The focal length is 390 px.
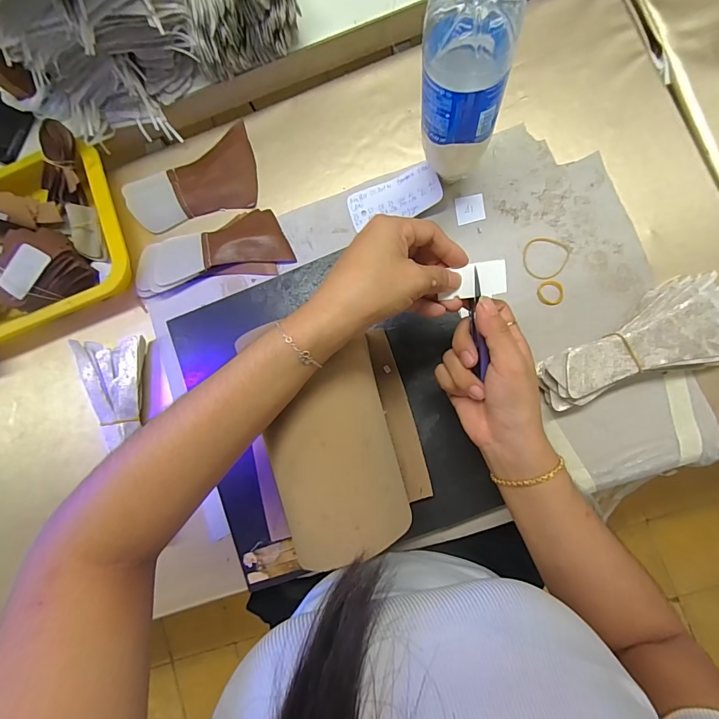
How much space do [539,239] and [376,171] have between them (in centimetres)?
19.6

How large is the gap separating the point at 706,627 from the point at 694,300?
1136 mm

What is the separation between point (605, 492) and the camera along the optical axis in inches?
21.46

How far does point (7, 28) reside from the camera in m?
0.36

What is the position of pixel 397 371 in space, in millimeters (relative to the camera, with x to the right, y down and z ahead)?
(39, 12, 403)

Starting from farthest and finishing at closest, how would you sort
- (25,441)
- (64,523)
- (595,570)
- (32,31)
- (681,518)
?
(681,518)
(25,441)
(32,31)
(595,570)
(64,523)

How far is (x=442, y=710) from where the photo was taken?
0.20 meters

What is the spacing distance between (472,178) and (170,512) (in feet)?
1.40

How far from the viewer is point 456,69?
28.0cm

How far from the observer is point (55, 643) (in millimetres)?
200

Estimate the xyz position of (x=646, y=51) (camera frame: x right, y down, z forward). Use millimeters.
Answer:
(310, -333, 427)

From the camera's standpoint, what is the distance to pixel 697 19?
42.9 cm

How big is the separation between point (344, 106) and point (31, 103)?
354 mm

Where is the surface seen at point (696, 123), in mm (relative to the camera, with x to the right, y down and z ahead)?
(360, -252, 422)

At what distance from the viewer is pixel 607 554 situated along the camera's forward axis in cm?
30.6

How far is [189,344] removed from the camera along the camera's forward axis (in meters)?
0.45

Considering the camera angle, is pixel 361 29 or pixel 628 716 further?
pixel 361 29

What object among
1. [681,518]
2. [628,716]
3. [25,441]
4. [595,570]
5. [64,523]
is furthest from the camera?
[681,518]

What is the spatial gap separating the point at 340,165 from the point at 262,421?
335 mm

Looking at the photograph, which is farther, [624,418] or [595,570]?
[624,418]

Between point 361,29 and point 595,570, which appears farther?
point 361,29

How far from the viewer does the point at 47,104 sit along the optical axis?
1.496 ft

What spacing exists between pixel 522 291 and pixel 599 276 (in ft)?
0.26
